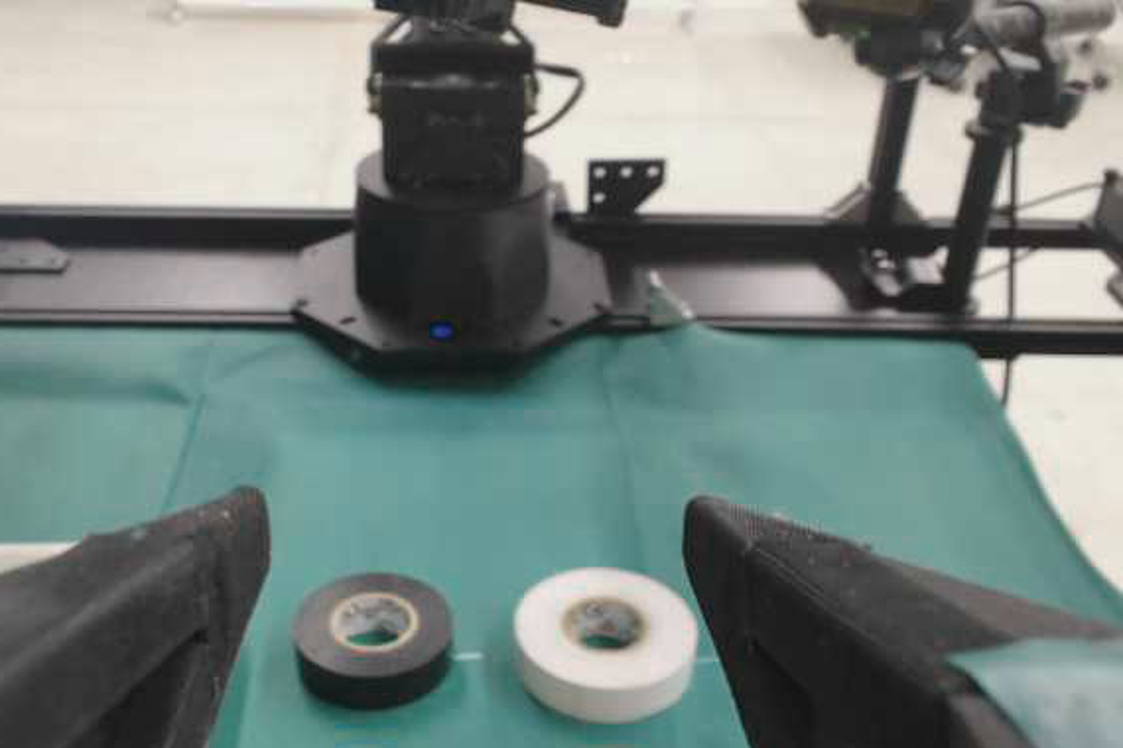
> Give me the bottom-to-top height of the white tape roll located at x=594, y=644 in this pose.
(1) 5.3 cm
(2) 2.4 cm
2
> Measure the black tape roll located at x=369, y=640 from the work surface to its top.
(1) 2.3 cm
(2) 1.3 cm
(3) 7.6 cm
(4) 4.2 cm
1
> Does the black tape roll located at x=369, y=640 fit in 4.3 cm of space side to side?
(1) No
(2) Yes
1
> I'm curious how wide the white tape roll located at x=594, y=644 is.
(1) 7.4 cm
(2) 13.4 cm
1
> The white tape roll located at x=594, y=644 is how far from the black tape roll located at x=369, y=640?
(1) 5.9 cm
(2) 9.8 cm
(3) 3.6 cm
2
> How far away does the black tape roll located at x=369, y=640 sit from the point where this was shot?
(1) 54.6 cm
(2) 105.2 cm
1
